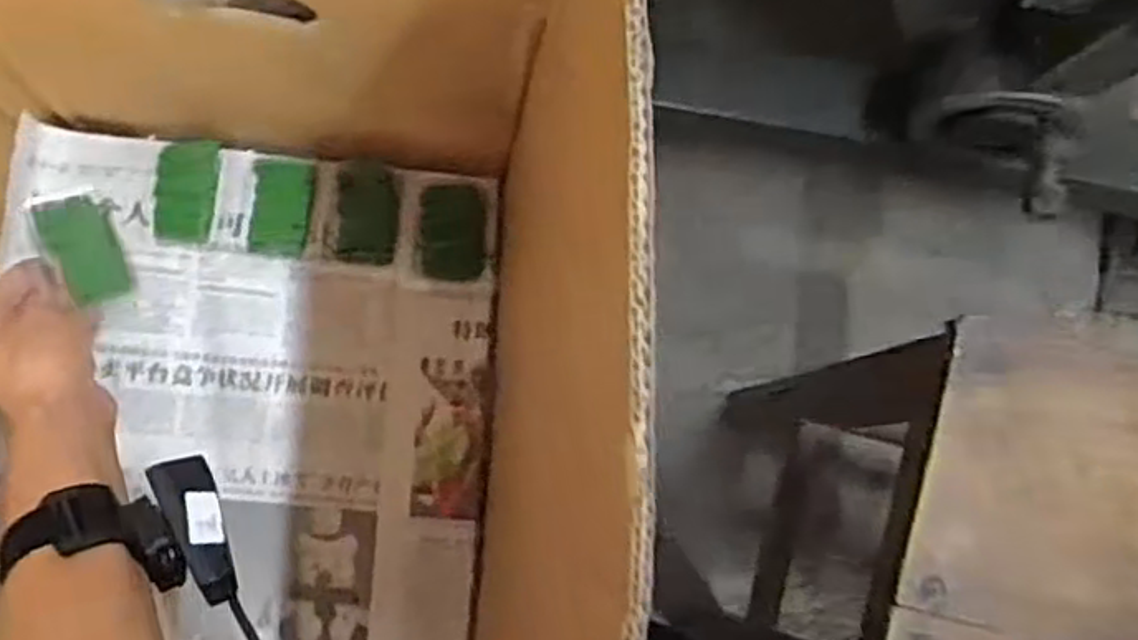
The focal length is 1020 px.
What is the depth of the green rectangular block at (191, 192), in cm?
66.6
